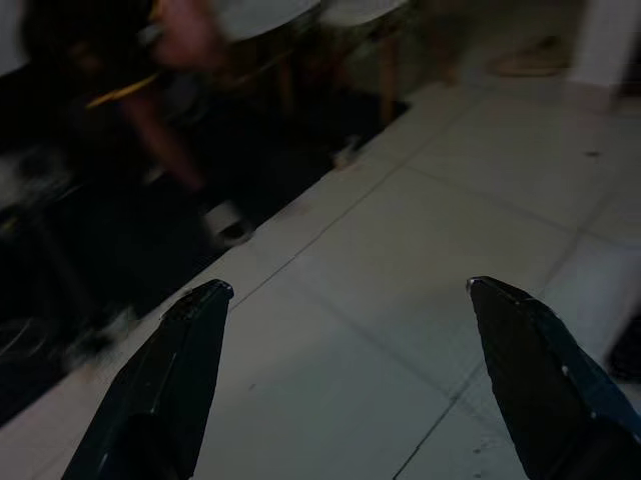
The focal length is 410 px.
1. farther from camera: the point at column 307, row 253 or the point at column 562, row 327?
point at column 307, row 253
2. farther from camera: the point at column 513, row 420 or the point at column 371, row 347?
point at column 371, row 347
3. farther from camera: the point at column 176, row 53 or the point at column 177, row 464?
point at column 176, row 53
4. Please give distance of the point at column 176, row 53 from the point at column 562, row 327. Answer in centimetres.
95.9
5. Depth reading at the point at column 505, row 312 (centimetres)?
9.1
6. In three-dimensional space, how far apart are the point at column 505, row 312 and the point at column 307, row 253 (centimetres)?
106.5
